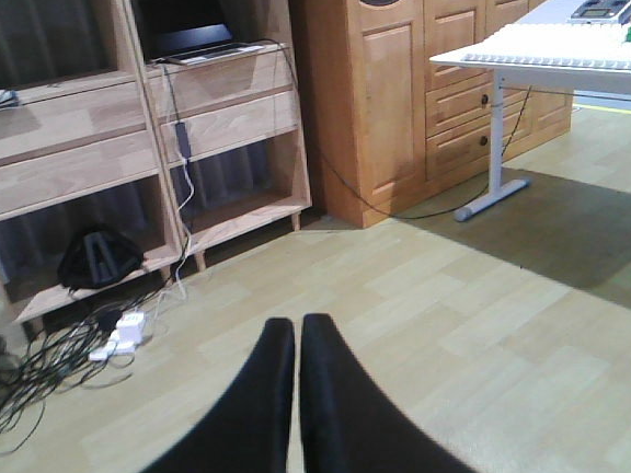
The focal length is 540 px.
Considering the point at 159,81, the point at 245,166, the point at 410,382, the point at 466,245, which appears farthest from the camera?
the point at 245,166

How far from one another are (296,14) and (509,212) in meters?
1.150

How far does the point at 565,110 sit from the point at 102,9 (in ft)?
7.636

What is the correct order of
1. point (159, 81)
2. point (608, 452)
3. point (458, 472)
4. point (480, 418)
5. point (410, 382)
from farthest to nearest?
point (159, 81) > point (410, 382) > point (480, 418) > point (608, 452) > point (458, 472)

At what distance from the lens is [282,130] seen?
2050 millimetres

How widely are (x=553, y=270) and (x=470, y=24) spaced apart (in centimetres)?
110.4

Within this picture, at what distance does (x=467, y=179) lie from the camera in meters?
2.557

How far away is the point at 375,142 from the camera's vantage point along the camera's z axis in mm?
2126

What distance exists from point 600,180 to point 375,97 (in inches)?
42.59

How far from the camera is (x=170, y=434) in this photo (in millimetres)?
1364

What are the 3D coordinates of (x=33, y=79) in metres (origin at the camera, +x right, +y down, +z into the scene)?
(-0.962, -0.537, 1.816)

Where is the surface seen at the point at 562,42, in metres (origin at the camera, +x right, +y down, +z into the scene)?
(0.766, -0.605, 1.703)

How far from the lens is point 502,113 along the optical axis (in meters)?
2.159

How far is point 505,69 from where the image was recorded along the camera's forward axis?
5.866 feet

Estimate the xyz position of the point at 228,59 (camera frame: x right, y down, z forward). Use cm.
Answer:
(-29.2, -59.4, 179.5)

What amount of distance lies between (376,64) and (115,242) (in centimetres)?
114.0

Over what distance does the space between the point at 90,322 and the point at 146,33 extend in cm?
105.2

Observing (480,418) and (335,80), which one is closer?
(480,418)

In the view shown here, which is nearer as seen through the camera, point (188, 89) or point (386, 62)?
point (188, 89)

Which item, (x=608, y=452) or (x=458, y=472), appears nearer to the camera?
(x=458, y=472)

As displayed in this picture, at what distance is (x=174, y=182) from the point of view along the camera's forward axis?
1956 millimetres

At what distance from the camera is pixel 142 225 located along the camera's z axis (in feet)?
7.191

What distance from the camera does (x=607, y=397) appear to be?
1315 mm
